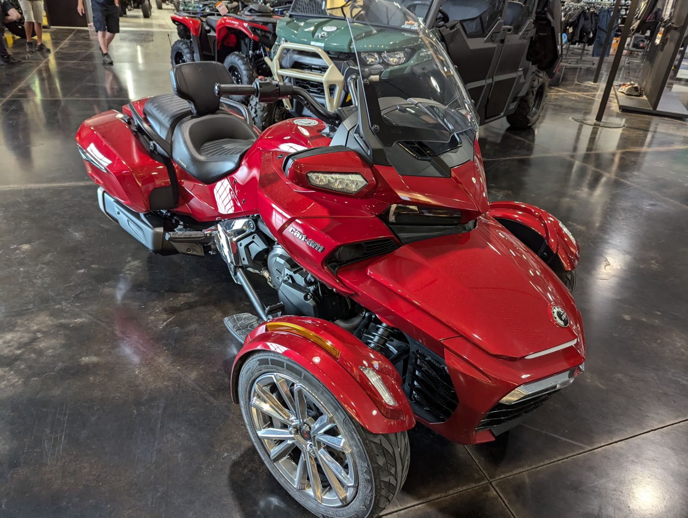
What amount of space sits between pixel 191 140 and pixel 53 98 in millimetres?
4628

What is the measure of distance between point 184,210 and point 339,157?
53.1 inches

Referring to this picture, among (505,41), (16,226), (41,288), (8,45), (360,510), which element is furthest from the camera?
(8,45)

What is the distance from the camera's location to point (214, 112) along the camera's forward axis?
2781mm

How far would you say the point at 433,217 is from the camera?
5.66 feet

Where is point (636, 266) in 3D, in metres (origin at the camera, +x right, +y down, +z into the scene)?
(2.01, 0.05, 3.36)

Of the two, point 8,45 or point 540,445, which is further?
point 8,45

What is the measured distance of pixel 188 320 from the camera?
2.53m

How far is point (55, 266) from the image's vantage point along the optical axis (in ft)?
9.32

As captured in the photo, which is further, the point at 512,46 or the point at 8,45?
the point at 8,45

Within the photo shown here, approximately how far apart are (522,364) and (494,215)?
1.12 m

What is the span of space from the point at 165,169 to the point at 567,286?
2120 millimetres

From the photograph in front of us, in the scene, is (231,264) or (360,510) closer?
(360,510)

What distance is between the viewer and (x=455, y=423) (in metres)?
1.54

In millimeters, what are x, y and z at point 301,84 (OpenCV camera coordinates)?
(-405, -1679, 4711)

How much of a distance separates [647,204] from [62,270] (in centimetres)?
465

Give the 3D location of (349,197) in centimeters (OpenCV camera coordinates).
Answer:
(2, -20, 162)

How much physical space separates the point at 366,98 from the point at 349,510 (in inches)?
52.4

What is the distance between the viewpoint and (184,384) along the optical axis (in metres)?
2.15

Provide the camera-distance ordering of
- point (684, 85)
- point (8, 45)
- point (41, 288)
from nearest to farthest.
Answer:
point (41, 288), point (8, 45), point (684, 85)

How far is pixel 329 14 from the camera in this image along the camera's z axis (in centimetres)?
434

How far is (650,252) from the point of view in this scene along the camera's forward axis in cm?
357

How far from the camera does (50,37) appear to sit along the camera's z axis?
10.7 meters
